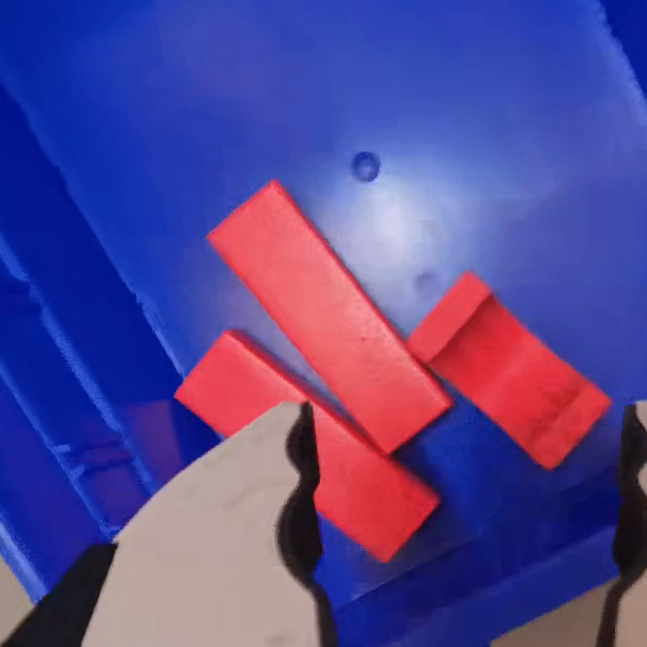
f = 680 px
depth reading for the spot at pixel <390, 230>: 10 in
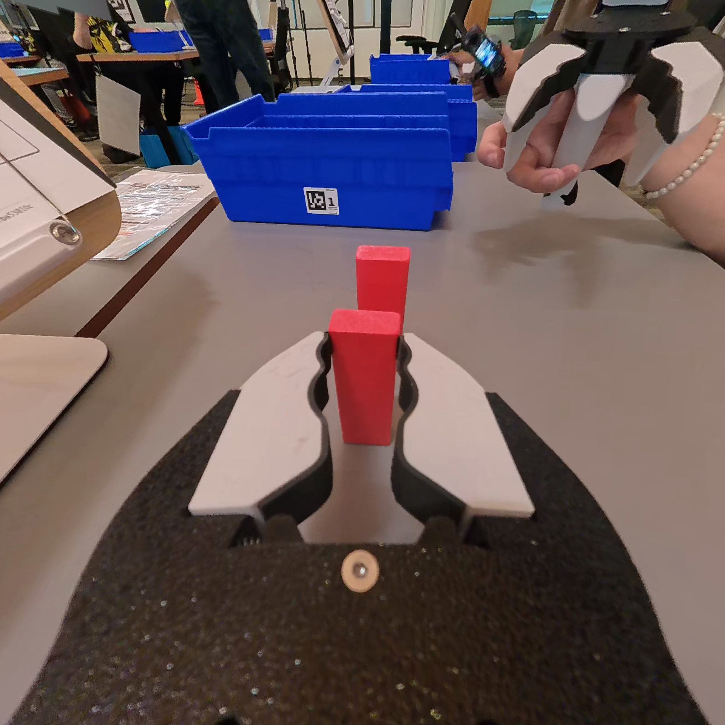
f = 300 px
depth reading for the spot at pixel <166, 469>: 3 in
